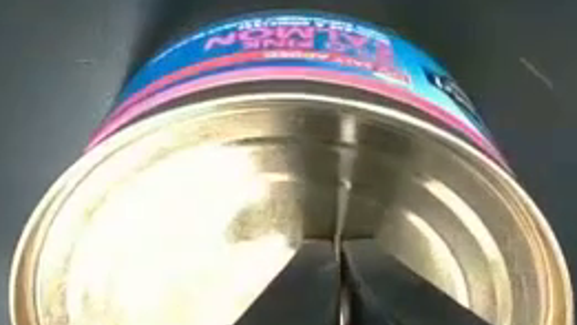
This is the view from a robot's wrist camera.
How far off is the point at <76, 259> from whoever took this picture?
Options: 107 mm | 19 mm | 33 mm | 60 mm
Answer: 107 mm
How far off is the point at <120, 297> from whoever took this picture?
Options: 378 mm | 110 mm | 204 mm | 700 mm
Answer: 110 mm
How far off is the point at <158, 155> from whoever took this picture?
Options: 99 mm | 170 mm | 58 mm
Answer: 99 mm
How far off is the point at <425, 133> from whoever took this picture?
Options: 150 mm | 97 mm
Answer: 97 mm
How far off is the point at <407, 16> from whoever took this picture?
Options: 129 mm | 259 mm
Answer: 129 mm
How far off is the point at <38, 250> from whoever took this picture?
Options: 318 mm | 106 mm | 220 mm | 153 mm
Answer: 106 mm
